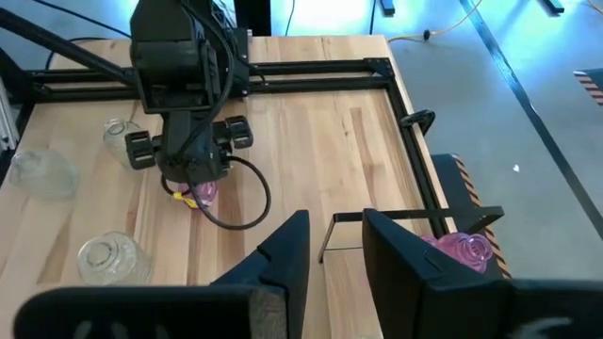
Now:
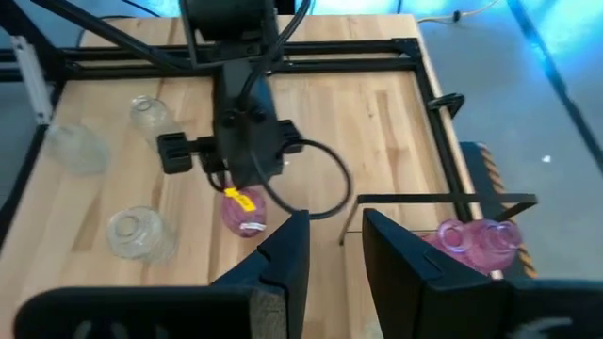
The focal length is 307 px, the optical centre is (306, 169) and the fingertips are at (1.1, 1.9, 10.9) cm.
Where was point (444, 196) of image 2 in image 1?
[418, 212]
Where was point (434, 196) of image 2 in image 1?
[409, 212]
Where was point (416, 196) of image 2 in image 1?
[391, 213]
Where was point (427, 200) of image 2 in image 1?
[402, 216]
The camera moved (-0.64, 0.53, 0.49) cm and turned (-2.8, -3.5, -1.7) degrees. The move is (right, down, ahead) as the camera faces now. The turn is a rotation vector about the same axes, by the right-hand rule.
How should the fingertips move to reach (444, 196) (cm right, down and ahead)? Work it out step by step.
Match in image 1: (418, 212)
Lens distortion: small
Without the rotation = (418, 212) rotated by (2.8, 3.5, 1.7) degrees = (438, 201)
Disparity in x = 438 - 444 = -6 px, too small to triangulate
Depth ≈ 33.4 cm
Right of the camera = (x - centre x) × depth / focal length = (444 - 306) × 33.4 / 307 = 15.0 cm
Down from the camera = (y - centre y) × depth / focal length = (196 - 169) × 33.4 / 307 = 2.9 cm
From the fingertips = (right, down, depth) - fingertips = (15.0, 2.9, 33.4) - (1.1, 1.9, 10.9) = (13.9, 1.0, 22.5) cm
Between the fingers? no
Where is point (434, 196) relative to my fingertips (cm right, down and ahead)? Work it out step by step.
Match in image 1: (409, 212)
Lens distortion: small
Without the rotation = (409, 212) rotated by (2.8, 3.5, 1.7) degrees = (429, 201)
Disparity in x = 429 - 434 = -5 px, too small to triangulate
Depth ≈ 33.4 cm
Right of the camera = (x - centre x) × depth / focal length = (434 - 306) × 33.4 / 307 = 13.9 cm
Down from the camera = (y - centre y) × depth / focal length = (196 - 169) × 33.4 / 307 = 2.9 cm
From the fingertips = (right, down, depth) - fingertips = (13.9, 2.9, 33.4) - (1.1, 1.9, 10.9) = (12.8, 1.0, 22.5) cm
Between the fingers? no
